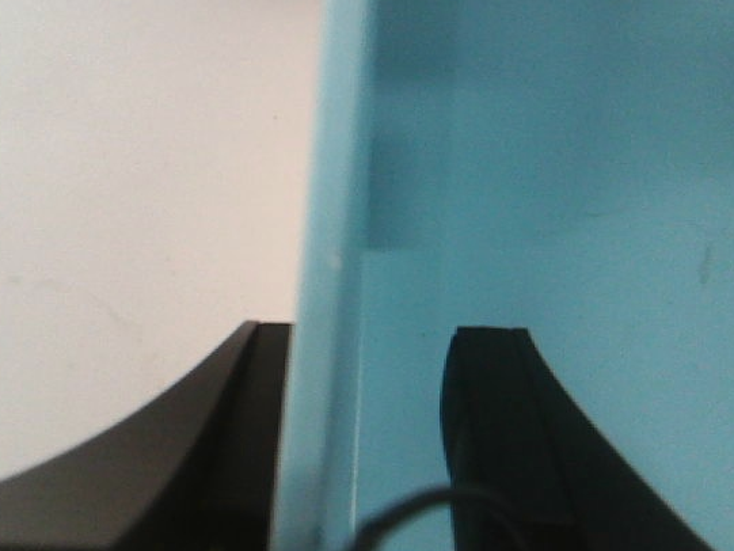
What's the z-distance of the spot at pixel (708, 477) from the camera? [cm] The camera is 20.3 cm from the spot at pixel (708, 477).
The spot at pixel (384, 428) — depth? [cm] It's about 20.7 cm away.
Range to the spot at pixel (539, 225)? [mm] Close to 187 mm.
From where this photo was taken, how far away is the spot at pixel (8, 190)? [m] Depth: 0.217 m.
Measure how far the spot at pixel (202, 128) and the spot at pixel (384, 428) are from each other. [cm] Approximately 11.1 cm.
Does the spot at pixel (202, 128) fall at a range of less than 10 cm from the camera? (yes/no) no
